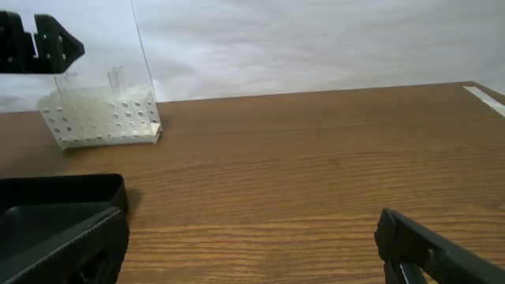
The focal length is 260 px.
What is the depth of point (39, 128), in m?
0.55
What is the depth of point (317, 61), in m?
0.60
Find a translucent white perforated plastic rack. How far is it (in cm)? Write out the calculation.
Pixel: (95, 117)
Edge pixels: (40, 111), (155, 103)
Apparent span = sqrt((155 - 40)^2 + (111 - 103)^2) = 115 px
True span ≈ 18.9 cm
Depth = focal length * true span / apparent span = 260 * 18.9 / 115 = 42.7 cm
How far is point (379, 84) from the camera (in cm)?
63.6
